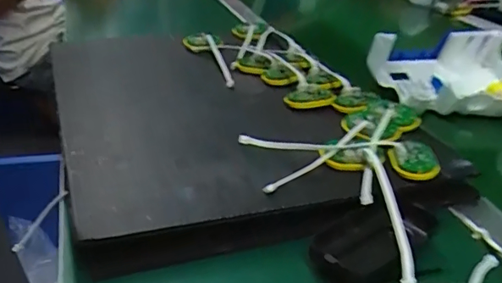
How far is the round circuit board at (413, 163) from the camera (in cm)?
42.2
